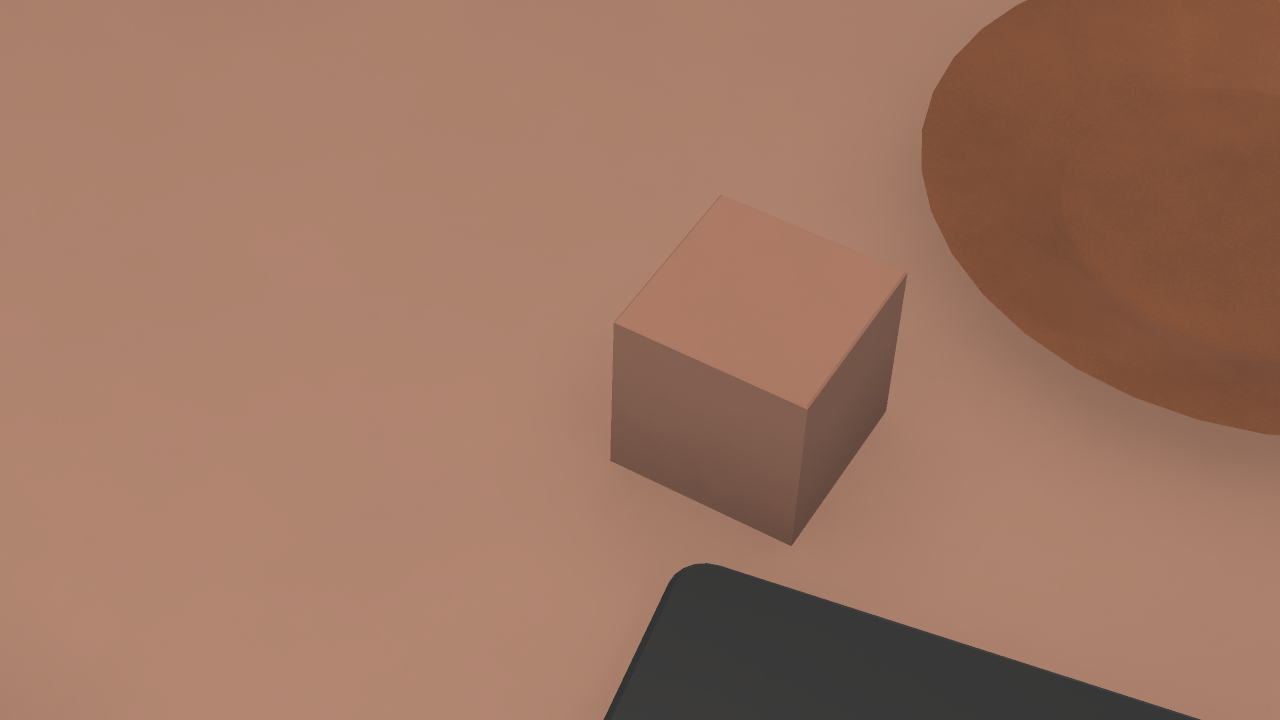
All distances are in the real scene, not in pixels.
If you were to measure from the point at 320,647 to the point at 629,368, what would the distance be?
9.6 cm

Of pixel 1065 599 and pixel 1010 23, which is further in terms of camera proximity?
pixel 1010 23

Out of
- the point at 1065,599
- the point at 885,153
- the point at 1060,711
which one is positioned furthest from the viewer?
the point at 885,153

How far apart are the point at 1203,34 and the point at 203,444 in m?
0.311

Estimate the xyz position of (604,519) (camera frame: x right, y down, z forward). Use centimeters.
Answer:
(-0.9, 3.9, 57.1)

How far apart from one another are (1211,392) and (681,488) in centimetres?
13.4

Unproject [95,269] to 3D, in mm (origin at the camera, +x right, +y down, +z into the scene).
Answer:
(-144, -24, 624)

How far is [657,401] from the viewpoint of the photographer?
55.7 cm

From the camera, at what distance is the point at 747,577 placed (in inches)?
21.46

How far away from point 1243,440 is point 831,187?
13.3cm

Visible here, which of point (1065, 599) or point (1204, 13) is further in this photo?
point (1204, 13)

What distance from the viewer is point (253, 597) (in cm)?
55.3

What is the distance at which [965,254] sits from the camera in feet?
2.002

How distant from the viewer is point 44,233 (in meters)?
0.632

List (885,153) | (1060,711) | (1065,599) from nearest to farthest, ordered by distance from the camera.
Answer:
(1060,711) → (1065,599) → (885,153)

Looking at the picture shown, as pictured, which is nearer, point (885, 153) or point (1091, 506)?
point (1091, 506)

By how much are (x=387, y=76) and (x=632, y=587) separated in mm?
195

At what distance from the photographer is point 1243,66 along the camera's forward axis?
2.234 feet

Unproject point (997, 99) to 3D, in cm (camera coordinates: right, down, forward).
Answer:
(10.0, -7.3, 65.8)

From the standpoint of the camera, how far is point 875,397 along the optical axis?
581 mm

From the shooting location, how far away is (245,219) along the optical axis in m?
0.638

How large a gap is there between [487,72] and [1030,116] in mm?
155

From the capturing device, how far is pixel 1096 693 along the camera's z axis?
0.526 meters
